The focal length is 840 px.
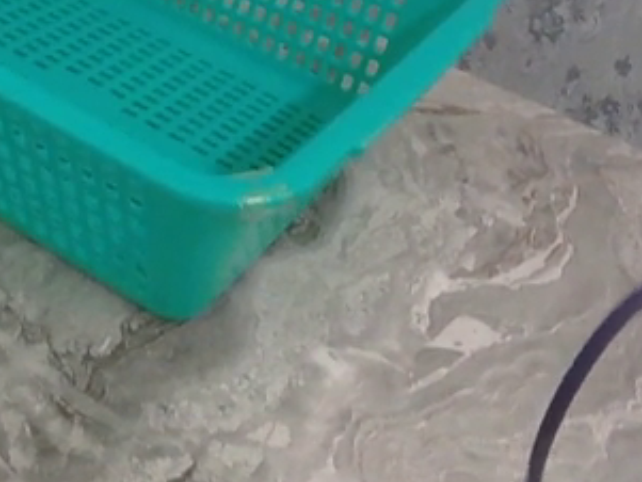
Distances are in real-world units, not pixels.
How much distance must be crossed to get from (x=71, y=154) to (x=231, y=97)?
200mm

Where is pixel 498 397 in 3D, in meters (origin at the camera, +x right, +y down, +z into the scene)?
(0.075, 0.067, 0.359)

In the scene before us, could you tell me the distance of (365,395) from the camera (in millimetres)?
343

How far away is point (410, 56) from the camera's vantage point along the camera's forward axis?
335 mm

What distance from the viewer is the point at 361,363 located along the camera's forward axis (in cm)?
35.5

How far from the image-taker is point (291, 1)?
0.478m

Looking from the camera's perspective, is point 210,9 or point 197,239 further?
point 210,9

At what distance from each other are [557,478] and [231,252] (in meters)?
0.158

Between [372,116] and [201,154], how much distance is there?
0.151m

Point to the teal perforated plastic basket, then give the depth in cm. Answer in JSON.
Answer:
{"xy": [101, 43], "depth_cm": 48.0}

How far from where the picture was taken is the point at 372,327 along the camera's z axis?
371 mm

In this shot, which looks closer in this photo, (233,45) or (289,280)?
(289,280)

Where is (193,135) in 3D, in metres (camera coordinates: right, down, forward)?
(-0.067, -0.055, 0.438)

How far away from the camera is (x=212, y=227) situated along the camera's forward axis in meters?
0.280

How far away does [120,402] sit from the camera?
0.311 m

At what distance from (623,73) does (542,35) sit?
0.061 metres

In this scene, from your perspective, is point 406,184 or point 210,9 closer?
point 406,184

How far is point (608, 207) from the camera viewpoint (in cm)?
48.5
